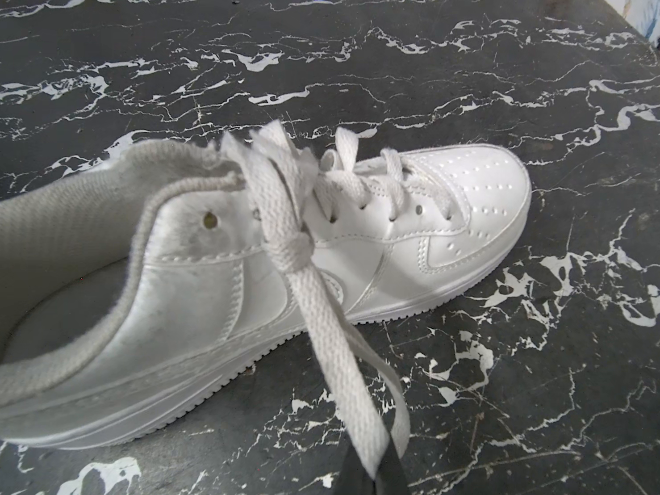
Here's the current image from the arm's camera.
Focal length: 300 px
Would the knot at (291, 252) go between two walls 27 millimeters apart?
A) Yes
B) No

A

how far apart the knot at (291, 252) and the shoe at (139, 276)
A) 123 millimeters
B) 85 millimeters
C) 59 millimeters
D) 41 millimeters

D

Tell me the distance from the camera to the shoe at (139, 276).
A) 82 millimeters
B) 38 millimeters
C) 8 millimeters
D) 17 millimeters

A

